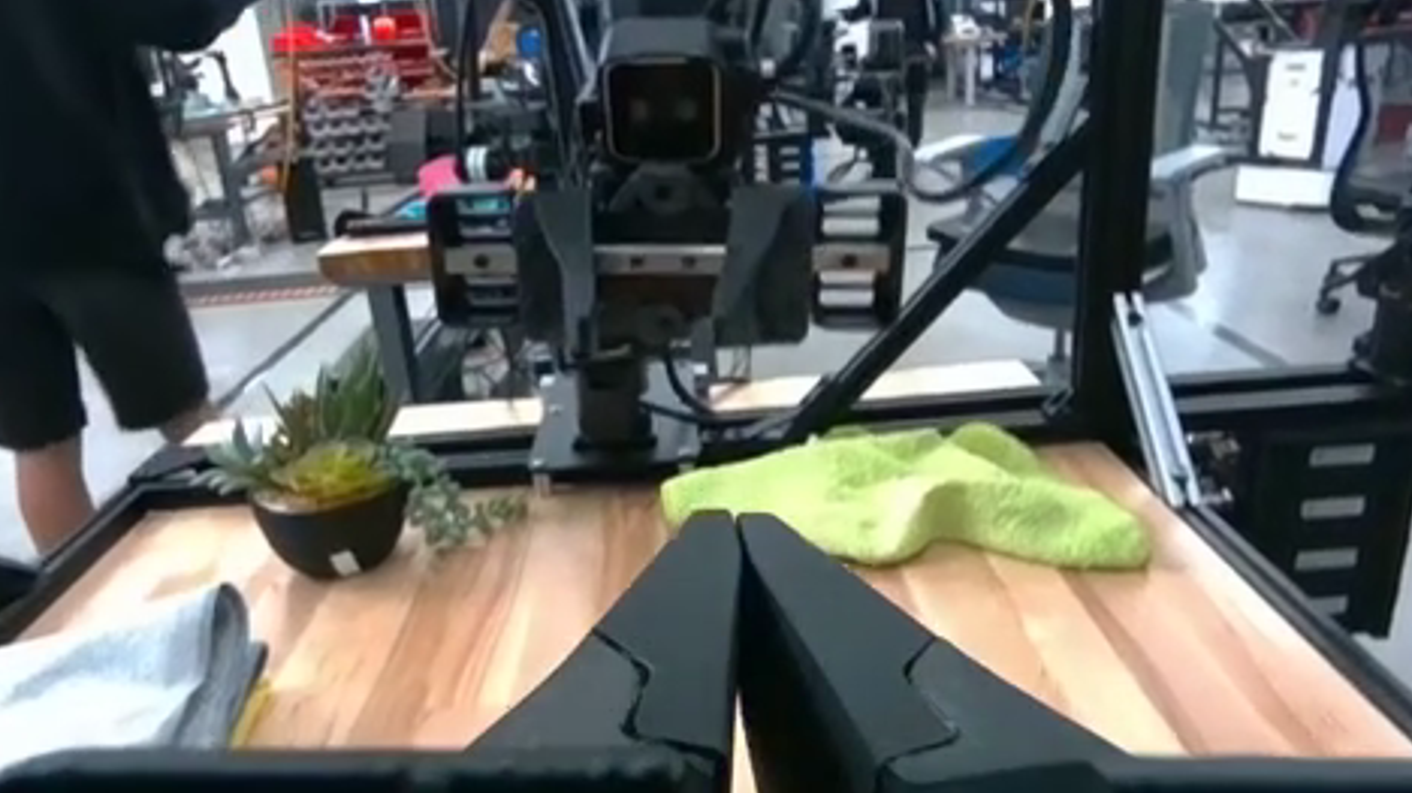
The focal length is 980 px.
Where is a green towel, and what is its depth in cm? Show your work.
Location: (879, 492)
Endpoints: (665, 487), (1105, 499)
Size in pixels = sqrt((1105 - 665)**2 + (499 - 487)**2) = 440 px
Physical size ~ 28.7 cm
Distance from the camera = focal length * physical size / size in pixels = 980 * 28.7 / 440 = 63.9 cm
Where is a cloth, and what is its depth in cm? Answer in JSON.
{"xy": [134, 685], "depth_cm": 45.8}
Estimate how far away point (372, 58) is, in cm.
437.0
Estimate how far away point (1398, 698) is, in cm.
44.8
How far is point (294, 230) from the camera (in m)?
5.059
